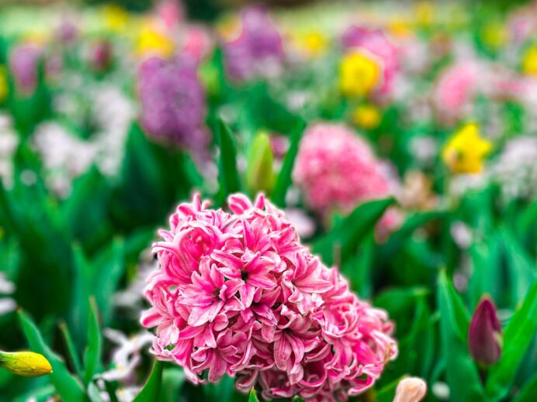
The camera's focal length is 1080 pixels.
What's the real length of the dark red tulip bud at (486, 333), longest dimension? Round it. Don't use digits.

four centimetres

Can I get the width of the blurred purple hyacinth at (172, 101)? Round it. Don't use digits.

seven centimetres

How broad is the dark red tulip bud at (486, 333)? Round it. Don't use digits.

two centimetres

